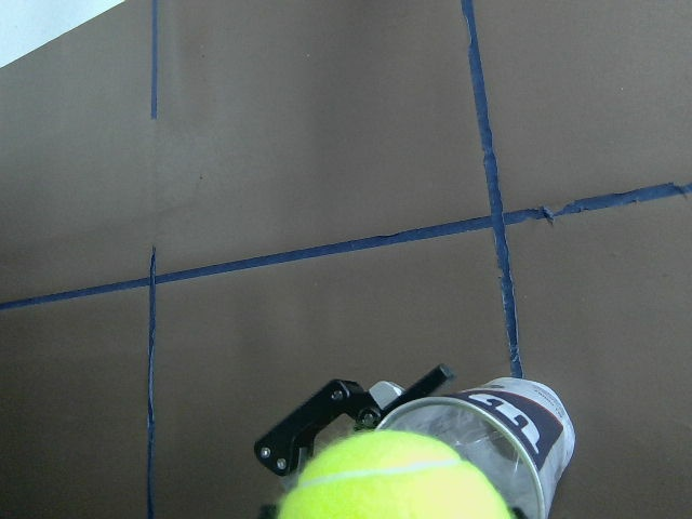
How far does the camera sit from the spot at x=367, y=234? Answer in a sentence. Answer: Along the camera's viewing axis, the spot at x=367, y=234 is 471 mm out.
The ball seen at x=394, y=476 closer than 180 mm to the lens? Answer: Yes.
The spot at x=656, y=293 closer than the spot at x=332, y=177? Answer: Yes.
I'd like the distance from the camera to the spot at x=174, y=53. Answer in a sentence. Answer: As far as I can tell, the spot at x=174, y=53 is 635 mm from the camera.
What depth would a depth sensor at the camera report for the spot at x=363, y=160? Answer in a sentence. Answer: The z-distance from the camera to the spot at x=363, y=160 is 484 mm.
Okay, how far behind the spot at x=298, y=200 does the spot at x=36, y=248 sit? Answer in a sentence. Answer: The camera's distance to the spot at x=36, y=248 is greater than its distance to the spot at x=298, y=200 by 199 mm.
